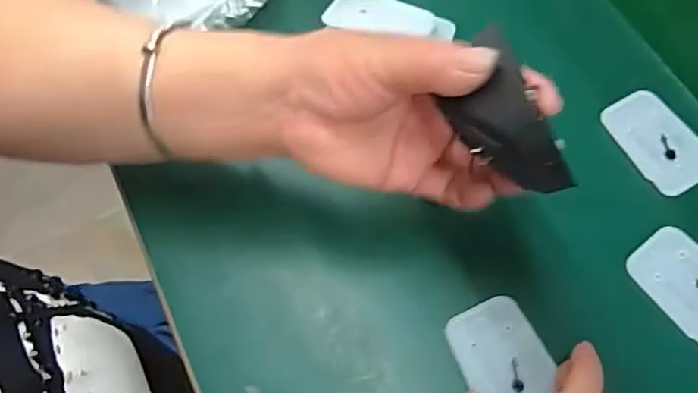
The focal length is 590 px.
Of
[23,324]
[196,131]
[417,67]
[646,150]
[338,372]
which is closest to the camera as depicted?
[417,67]

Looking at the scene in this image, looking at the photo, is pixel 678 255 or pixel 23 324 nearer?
pixel 23 324

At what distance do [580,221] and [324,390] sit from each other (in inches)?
6.95

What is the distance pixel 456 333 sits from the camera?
1.038ft

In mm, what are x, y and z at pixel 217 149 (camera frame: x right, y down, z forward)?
(-63, -22, 294)

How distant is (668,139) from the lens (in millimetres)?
352

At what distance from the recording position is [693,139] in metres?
0.350

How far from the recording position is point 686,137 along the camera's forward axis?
1.153 feet

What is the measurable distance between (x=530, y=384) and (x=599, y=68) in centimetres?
21.0

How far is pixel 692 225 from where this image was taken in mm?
329

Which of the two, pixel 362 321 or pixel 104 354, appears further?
pixel 362 321

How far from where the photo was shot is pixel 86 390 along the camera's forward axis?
0.249 meters

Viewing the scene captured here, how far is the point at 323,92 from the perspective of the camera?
0.251 metres

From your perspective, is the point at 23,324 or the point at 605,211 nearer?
the point at 23,324

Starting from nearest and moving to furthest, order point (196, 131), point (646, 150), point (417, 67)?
point (417, 67) → point (196, 131) → point (646, 150)

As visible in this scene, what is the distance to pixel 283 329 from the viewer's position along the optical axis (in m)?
0.332

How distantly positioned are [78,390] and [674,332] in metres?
0.295

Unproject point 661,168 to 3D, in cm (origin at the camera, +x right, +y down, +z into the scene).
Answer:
(19.1, -1.7, 34.6)

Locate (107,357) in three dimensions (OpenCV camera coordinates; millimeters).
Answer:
(-104, 70, 266)

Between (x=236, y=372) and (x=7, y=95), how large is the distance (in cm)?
17.6

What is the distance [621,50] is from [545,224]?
5.31 inches

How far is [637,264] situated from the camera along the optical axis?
32.4 cm

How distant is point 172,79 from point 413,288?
0.170 meters
